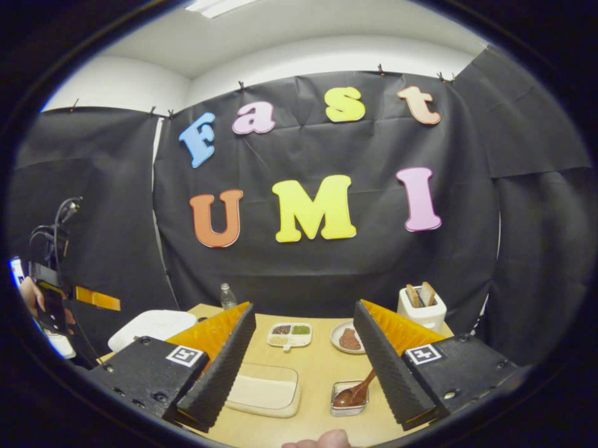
What's the straight distance from the table located at (319, 367) over to point (333, 217)? Report lengths in inches. Just the number.

26

What's the straight distance from point (342, 191) over to point (405, 252)? Report lengths in inches. Just the number.

16

What's the straight distance from point (418, 227) over to point (330, 166)? Report lengths in inches. Just the number.

20

What's the straight distance from point (177, 149) over to point (251, 152)? Report lengths in inches. Just the number.

21

From this vantage point, how far off is the table located at (319, 367)? Report lengths in inches. Just the number.

18

Is point (251, 152) more distant from the camera than 80 in? Yes or no?

No

I need to know if point (405, 252) is closer than 50 in to the camera. Yes or no?

Yes

